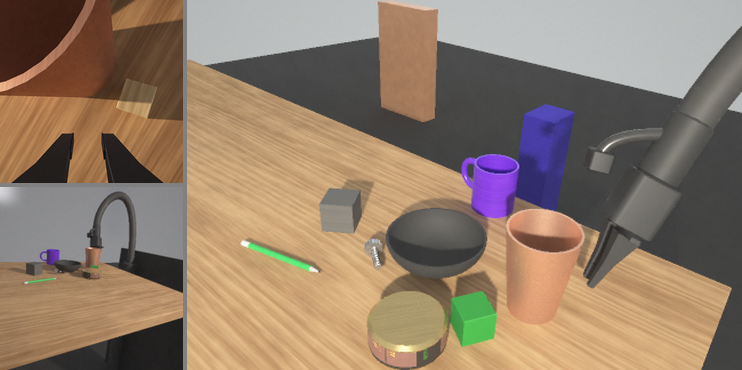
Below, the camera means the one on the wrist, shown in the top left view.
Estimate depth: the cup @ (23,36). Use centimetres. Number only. 13.9
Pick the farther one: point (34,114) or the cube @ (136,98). point (34,114)
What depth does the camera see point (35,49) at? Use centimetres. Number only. 15.2
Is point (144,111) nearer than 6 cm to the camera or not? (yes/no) No
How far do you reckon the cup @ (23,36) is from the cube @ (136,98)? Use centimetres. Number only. 9.4
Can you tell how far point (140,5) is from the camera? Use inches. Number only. 6.7
